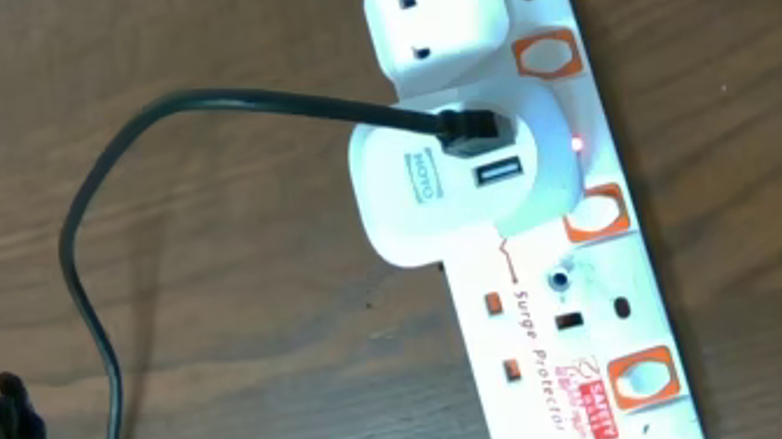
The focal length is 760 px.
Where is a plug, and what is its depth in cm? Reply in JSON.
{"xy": [437, 194], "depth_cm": 23.0}
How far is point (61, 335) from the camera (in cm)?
32.5
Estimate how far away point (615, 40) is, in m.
0.279
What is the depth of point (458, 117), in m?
0.216
